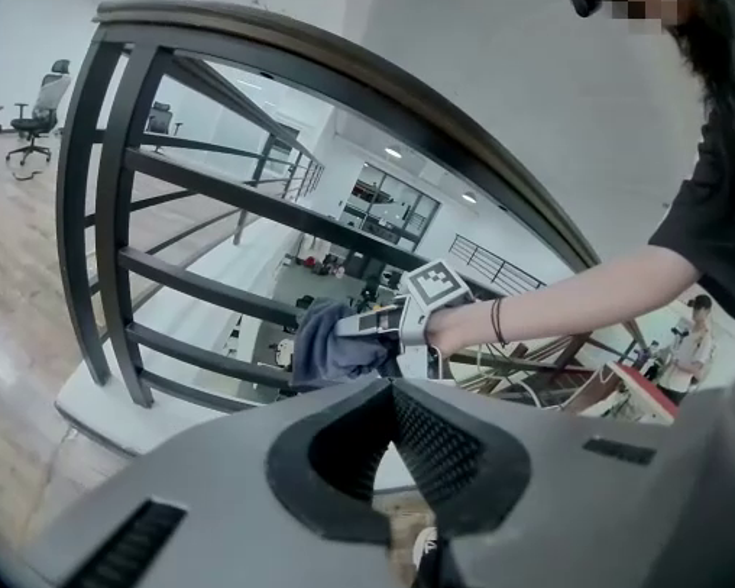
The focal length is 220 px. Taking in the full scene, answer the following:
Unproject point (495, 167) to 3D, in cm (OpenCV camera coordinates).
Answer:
(21.5, -21.3, 29.4)

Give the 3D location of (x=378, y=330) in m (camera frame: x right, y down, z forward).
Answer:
(0.015, 0.054, 0.316)

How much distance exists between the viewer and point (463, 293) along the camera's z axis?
11.04 inches

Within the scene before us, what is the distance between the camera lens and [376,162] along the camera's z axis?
7.707 meters

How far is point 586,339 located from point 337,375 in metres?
1.082

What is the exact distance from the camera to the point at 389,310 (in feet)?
1.044

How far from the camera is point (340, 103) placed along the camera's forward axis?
0.240 metres

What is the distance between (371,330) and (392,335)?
0.106 ft

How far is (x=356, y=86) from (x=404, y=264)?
0.959 feet

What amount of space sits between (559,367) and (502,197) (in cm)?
97.5

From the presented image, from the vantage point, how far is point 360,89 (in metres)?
0.222

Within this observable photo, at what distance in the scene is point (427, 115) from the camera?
24.5cm

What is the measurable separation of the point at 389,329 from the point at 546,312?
0.704 ft

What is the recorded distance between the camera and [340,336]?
1.145ft

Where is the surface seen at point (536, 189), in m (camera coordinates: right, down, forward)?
(0.321, -0.196, 0.316)

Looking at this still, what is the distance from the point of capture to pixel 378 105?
0.236m

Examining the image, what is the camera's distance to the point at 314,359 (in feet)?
1.122
